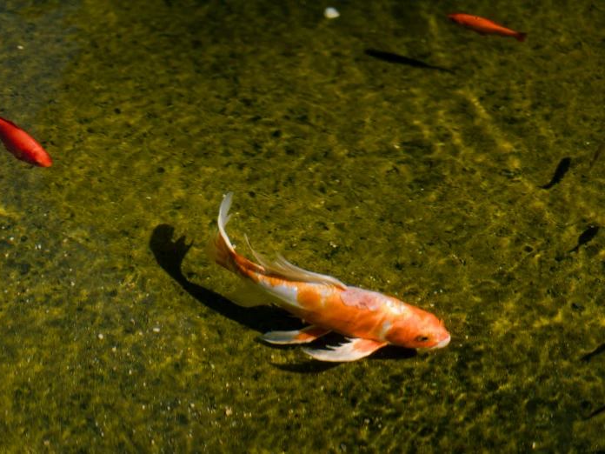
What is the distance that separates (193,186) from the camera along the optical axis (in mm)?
4837

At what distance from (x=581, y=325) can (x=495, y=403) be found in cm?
94

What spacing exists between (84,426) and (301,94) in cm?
373

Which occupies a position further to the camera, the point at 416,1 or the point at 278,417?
the point at 416,1

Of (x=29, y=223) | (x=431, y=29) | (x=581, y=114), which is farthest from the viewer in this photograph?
(x=431, y=29)

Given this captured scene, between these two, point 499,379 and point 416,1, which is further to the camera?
point 416,1

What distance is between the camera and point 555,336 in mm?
3994

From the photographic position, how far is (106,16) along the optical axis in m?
6.59

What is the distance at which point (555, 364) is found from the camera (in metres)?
3.85

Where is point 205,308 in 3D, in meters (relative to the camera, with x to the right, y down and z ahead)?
(-0.70, 0.59, 4.07)

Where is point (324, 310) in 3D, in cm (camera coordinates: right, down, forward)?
(14, 52, 354)

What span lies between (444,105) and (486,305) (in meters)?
2.42

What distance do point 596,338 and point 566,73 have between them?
338cm

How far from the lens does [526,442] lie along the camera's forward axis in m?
3.49

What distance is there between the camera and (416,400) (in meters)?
3.67

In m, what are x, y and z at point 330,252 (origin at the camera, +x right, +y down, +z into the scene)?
(0.22, 0.20, 4.42)

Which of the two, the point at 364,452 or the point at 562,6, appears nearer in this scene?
the point at 364,452

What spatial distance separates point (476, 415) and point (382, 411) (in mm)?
611

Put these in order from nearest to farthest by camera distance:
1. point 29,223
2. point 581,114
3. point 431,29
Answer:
point 29,223 < point 581,114 < point 431,29

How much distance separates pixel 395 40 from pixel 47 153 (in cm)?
400

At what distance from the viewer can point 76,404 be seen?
3602 millimetres

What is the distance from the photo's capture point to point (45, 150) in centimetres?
502

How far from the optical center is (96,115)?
541 centimetres
